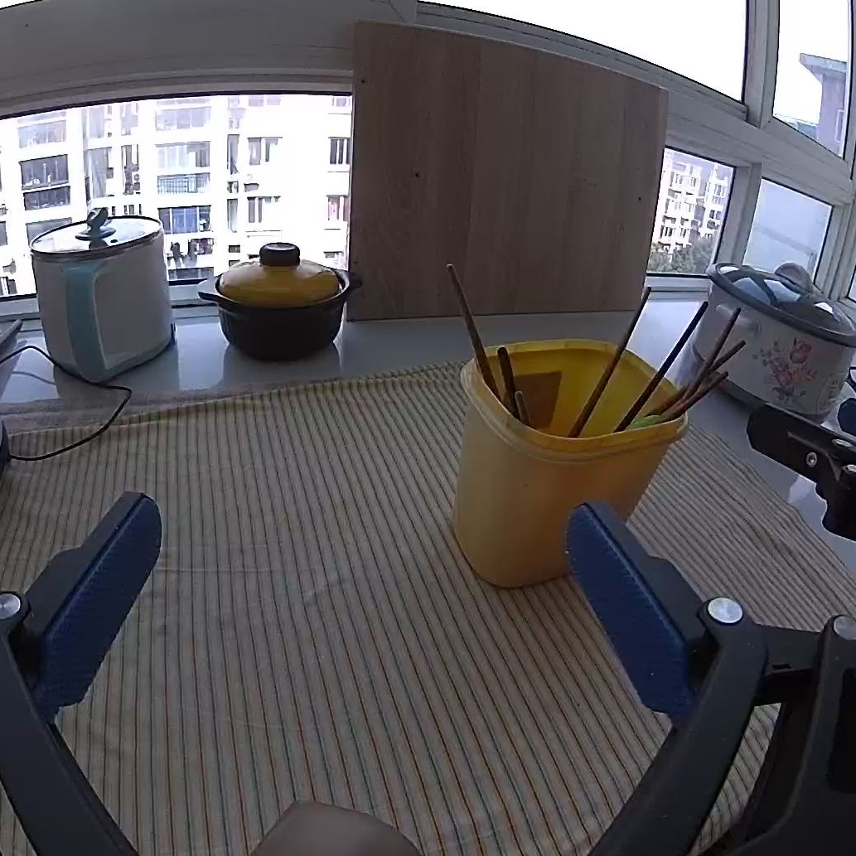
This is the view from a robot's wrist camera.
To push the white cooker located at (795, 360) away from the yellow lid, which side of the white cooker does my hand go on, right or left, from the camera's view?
left
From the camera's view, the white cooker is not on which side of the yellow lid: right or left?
left
